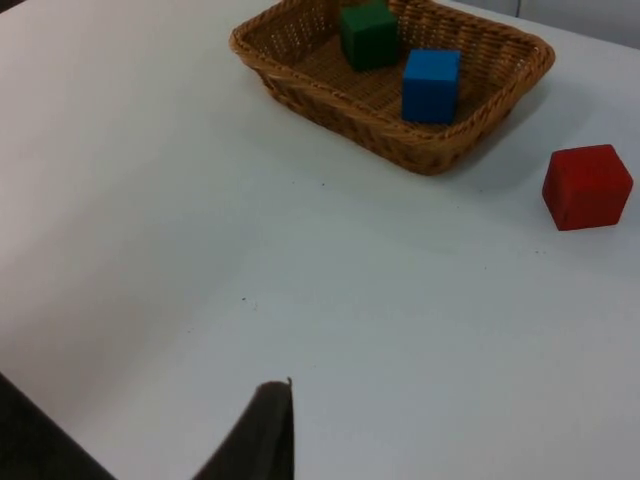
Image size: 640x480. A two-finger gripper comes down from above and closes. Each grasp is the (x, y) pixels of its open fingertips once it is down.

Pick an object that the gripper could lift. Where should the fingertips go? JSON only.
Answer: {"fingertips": [[547, 162], [595, 232]]}

